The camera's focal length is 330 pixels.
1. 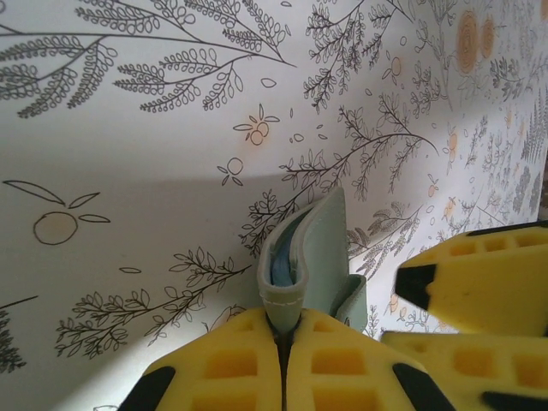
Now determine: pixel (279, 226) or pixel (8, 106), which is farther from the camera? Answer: Measured from the camera, the farther of pixel (279, 226) and pixel (8, 106) is pixel (279, 226).
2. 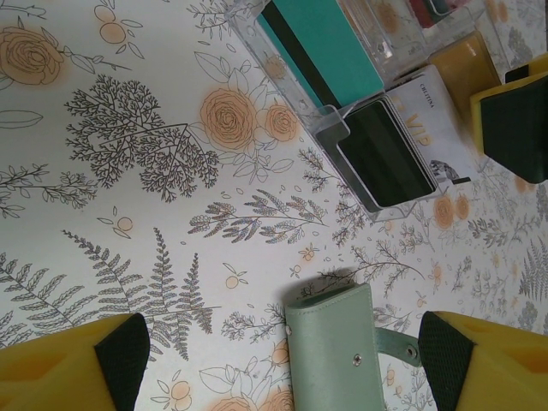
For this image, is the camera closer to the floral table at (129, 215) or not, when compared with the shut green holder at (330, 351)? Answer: yes
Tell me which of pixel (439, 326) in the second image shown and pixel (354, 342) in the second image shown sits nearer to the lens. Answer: Of pixel (439, 326) in the second image shown and pixel (354, 342) in the second image shown, the camera is closer to pixel (439, 326) in the second image shown.
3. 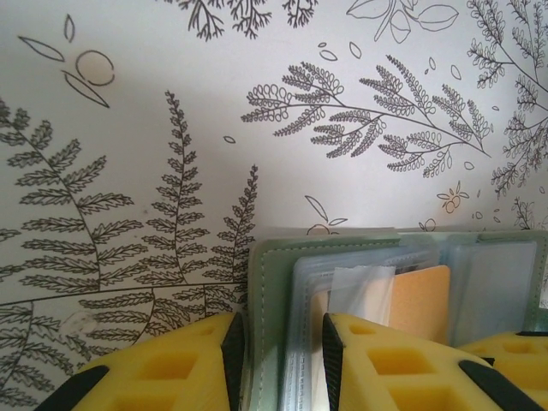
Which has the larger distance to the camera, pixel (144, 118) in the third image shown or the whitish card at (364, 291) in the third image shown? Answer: Between pixel (144, 118) in the third image shown and the whitish card at (364, 291) in the third image shown, the object deeper in the scene is the whitish card at (364, 291) in the third image shown.
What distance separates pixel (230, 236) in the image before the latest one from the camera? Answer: The camera is separated from pixel (230, 236) in the image before the latest one by 21.2 centimetres.
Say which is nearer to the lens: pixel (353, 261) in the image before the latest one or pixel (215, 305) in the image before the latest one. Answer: For pixel (353, 261) in the image before the latest one versus pixel (215, 305) in the image before the latest one, closer to the camera is pixel (215, 305) in the image before the latest one.
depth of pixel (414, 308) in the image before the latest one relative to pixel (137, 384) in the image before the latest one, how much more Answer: Relative to the camera, pixel (414, 308) in the image before the latest one is deeper than pixel (137, 384) in the image before the latest one by 23.2 centimetres.
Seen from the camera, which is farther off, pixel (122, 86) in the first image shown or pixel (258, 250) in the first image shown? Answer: Measured from the camera, the farther of pixel (122, 86) in the first image shown and pixel (258, 250) in the first image shown is pixel (258, 250) in the first image shown.
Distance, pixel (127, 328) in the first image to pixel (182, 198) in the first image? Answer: The estimated distance from pixel (182, 198) in the first image to pixel (127, 328) in the first image is 3.9 centimetres.
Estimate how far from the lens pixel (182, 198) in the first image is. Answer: The z-distance from the camera to pixel (182, 198) in the first image is 9.7 centimetres.
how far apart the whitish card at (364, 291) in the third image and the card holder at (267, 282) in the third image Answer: In the real scene, the whitish card at (364, 291) in the third image and the card holder at (267, 282) in the third image are separated by 3.4 centimetres, point to point.
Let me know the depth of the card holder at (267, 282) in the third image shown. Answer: The card holder at (267, 282) in the third image shown appears at a camera distance of 9.5 centimetres.
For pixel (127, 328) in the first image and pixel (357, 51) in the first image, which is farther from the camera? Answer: As for pixel (127, 328) in the first image and pixel (357, 51) in the first image, the farther away is pixel (357, 51) in the first image.
